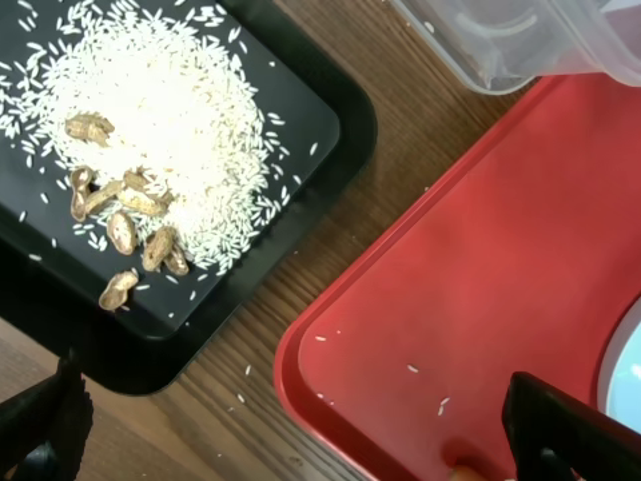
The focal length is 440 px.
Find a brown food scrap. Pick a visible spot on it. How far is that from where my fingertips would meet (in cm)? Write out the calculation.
Where the fingertips would meet: at (292, 395), depth ~ 9.5 cm
Brown food scrap: at (119, 226), depth ~ 22.7 cm
Forward = object depth - fingertip depth = 22.7 - 9.5 = 13.2 cm
Right of the fingertips ~ -9.2 cm
Down from the fingertips ~ -4.2 cm
Straight-line distance = sqrt(forward**2 + right**2 + down**2) = sqrt(13.2**2 + (-9.2)**2 + (-4.2)**2) = 16.6 cm
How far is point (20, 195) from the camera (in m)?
0.224
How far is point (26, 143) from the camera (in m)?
0.217
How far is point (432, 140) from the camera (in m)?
0.229
